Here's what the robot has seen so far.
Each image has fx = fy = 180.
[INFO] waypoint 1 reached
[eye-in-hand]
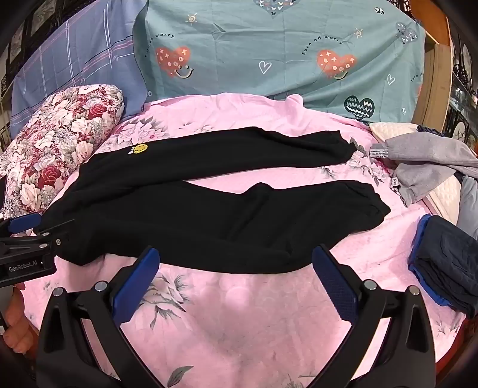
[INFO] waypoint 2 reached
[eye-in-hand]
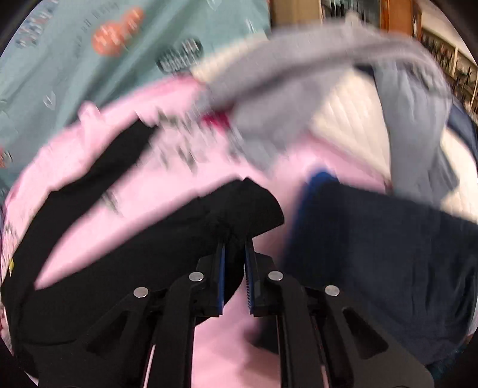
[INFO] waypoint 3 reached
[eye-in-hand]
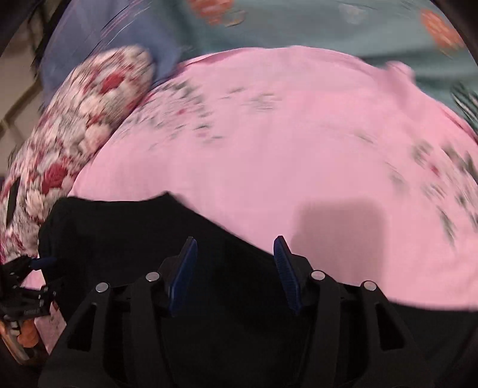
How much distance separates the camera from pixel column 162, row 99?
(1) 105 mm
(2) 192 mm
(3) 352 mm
3
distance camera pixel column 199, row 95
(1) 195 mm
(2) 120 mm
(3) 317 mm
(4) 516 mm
3
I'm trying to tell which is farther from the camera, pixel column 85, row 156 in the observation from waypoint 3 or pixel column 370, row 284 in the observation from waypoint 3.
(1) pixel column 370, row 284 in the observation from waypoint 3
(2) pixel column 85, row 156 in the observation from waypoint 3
2
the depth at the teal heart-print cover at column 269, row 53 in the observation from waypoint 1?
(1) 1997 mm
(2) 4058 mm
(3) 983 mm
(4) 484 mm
4
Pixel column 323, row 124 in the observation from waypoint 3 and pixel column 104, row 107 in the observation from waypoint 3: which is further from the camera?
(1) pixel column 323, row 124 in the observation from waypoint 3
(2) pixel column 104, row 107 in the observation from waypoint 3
2
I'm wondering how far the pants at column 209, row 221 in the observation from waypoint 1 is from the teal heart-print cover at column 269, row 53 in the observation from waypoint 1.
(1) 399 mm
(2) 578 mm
2
